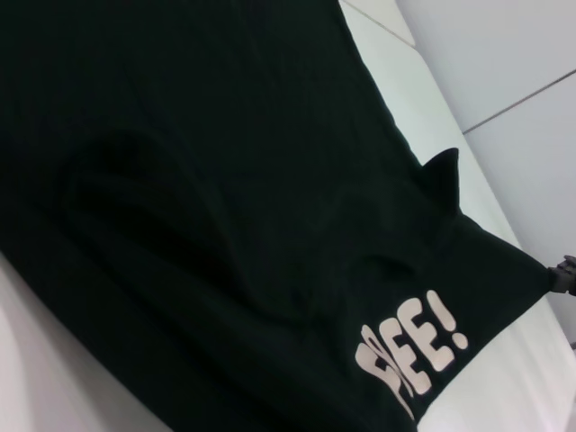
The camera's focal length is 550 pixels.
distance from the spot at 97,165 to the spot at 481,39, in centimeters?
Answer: 80.1 centimeters
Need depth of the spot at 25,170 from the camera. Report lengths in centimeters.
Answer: 22.0 centimeters
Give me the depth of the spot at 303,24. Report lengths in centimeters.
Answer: 50.9 centimeters
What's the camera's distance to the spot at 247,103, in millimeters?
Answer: 378 millimeters
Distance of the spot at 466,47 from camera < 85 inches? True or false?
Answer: true
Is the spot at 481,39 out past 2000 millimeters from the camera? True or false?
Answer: false
